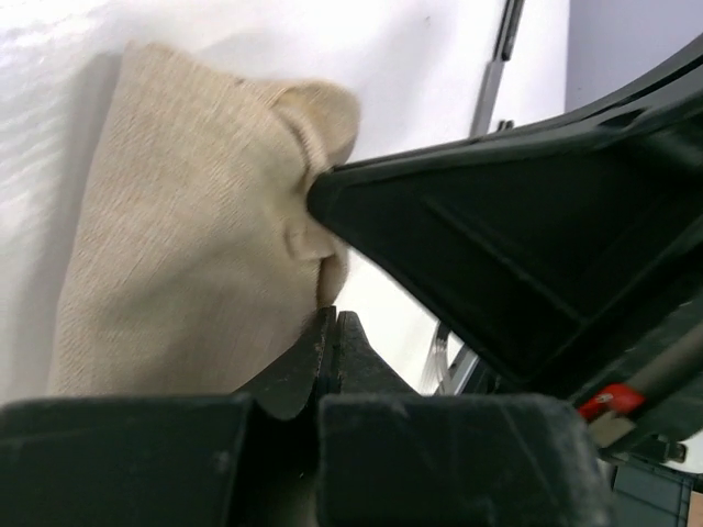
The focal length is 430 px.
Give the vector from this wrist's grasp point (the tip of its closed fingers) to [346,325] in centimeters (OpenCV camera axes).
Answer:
(0.4, -0.1, -2.8)

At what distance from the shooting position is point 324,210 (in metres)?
0.122

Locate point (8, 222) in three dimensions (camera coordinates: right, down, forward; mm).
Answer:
(-78, -11, 95)

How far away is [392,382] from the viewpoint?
0.082 m

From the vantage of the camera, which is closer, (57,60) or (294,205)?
(57,60)

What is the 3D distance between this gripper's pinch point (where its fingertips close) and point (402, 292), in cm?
10.8

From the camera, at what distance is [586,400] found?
9.5cm

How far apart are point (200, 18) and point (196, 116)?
40mm

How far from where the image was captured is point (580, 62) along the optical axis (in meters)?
0.477

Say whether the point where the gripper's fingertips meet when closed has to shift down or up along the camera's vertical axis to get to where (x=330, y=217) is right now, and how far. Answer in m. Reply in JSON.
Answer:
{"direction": "up", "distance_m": 0.031}

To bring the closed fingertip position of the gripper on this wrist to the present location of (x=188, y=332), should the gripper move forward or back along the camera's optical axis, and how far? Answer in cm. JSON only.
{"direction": "back", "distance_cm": 3.0}

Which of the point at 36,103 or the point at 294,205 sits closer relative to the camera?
the point at 36,103

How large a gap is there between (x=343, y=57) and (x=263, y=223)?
0.296 ft

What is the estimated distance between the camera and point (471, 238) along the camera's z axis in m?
0.107

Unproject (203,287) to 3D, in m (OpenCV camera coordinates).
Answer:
(-0.042, 0.005, 0.119)

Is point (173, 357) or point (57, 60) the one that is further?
point (173, 357)

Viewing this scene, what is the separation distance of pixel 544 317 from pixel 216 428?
92 mm

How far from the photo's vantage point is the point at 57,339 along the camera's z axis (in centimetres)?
9.7

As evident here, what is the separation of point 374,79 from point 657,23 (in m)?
0.408

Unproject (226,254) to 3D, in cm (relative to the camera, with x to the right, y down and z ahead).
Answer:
(-3.5, -0.4, 11.9)

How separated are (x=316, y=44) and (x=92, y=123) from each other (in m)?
0.089

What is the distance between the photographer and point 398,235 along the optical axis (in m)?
0.117

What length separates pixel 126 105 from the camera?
0.097 metres

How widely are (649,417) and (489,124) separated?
24.9cm

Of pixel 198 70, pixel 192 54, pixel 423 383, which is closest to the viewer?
pixel 198 70

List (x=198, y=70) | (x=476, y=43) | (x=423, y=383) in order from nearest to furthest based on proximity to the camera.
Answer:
(x=198, y=70) → (x=476, y=43) → (x=423, y=383)

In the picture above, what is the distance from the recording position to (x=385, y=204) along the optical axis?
0.115m
